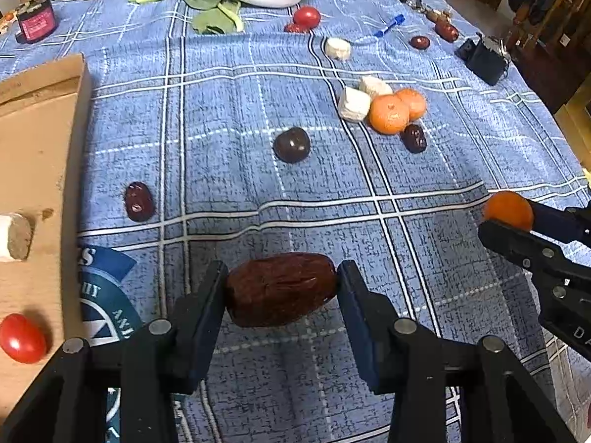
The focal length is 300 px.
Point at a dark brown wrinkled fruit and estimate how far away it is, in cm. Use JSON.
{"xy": [272, 291], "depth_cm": 9.7}
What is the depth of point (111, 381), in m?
0.061
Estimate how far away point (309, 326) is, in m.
0.163
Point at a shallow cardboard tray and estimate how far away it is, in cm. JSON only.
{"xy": [27, 178], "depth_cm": 18.1}
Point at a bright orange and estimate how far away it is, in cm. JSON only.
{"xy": [505, 206], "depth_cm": 14.0}
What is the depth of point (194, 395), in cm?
13.0
